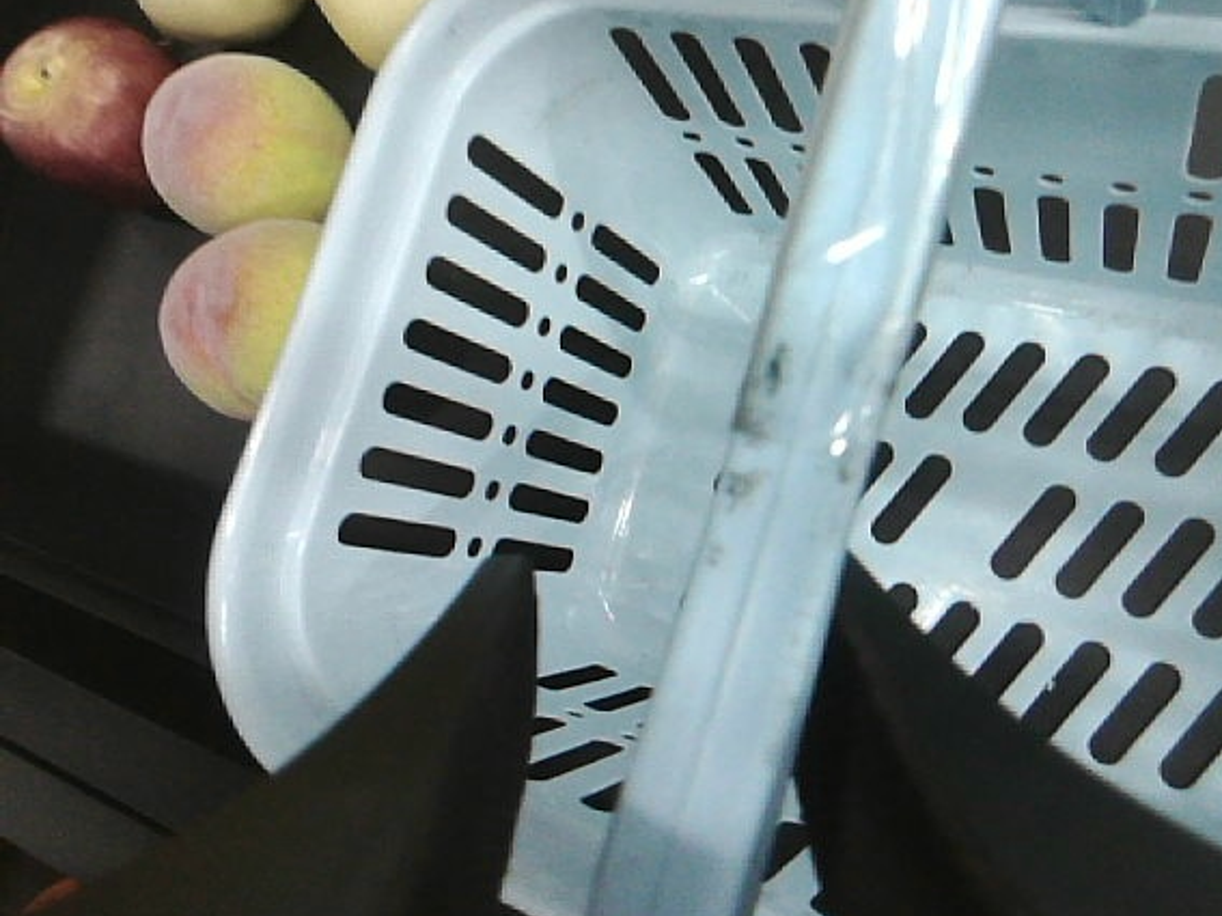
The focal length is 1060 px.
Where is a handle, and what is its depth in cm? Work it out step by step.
Position in the image: (697, 815)
Opposite edges: (745, 385), (878, 422)
Apparent span = √((878 − 745)² + (422 − 385)²) = 138 px
Actual span ≈ 1.2 cm
Depth = focal length × actual span / apparent span = 1060 × 1.2 / 138 = 9.2 cm
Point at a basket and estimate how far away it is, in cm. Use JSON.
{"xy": [1117, 503], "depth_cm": 31.1}
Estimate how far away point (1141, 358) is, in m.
0.316
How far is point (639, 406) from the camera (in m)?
0.368
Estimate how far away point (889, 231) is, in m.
0.090
